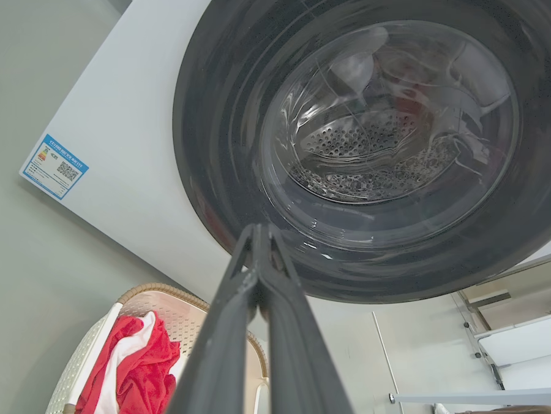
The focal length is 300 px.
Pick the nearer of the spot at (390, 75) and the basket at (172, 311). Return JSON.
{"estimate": "spot at (390, 75)"}
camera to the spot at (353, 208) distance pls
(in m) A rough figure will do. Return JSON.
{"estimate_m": 0.47}
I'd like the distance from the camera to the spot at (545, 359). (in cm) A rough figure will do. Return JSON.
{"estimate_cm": 283}
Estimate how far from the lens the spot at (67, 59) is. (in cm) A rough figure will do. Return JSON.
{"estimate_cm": 65}
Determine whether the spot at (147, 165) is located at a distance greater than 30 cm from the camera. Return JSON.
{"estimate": true}
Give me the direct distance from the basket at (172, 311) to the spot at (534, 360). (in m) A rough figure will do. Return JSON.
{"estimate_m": 3.85}
